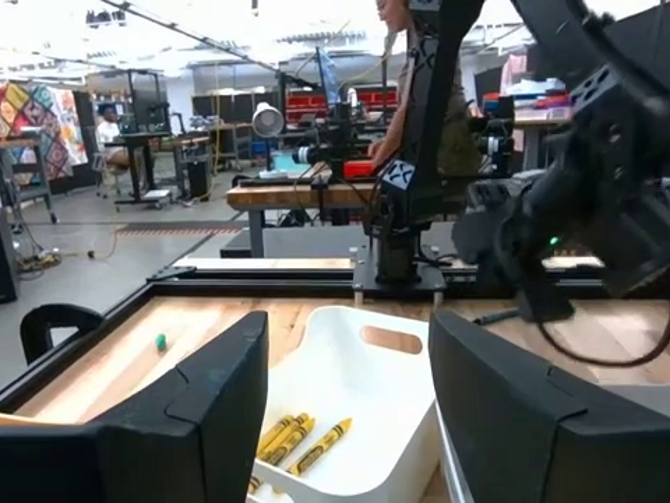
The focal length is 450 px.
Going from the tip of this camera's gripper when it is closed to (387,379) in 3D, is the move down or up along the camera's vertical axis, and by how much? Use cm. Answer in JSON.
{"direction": "down", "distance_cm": 9.3}

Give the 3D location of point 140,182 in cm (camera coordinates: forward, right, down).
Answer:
(551.5, -243.6, -86.2)

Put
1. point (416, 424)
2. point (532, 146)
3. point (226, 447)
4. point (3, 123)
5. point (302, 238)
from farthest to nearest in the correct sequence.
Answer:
point (3, 123)
point (532, 146)
point (302, 238)
point (416, 424)
point (226, 447)

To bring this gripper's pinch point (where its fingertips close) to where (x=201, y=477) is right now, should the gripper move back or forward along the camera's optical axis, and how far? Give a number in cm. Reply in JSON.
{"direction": "back", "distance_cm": 5.4}

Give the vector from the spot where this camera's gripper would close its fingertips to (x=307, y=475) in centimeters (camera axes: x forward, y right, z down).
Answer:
(21.6, -2.4, 14.3)

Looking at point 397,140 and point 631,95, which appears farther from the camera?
point 397,140

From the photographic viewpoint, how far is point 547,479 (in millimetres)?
64

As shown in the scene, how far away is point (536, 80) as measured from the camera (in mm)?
3793

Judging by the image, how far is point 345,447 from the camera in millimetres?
356

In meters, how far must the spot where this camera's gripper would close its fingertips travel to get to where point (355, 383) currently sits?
0.313

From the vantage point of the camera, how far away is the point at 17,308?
2.828 metres

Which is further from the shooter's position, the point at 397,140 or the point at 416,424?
the point at 397,140

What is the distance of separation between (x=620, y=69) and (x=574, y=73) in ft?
0.117

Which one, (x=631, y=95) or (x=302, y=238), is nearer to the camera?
(x=631, y=95)

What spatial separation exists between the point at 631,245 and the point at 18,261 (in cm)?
410.8

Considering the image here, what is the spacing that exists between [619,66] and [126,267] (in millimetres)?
3680

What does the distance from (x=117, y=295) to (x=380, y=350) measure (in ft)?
9.845

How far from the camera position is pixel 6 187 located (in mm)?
3727

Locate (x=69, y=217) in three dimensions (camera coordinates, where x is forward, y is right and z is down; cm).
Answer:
(506.9, -309.2, -39.7)

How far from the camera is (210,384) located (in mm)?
66

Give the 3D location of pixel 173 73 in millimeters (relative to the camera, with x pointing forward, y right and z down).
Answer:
(5194, -1893, -2083)

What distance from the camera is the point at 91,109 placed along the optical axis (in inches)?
202.38

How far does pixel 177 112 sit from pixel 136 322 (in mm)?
5310

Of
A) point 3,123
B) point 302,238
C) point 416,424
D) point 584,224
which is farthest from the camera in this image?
point 3,123

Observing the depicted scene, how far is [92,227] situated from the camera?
482.7 cm

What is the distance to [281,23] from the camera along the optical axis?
16.537 feet

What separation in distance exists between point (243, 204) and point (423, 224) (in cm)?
116.1
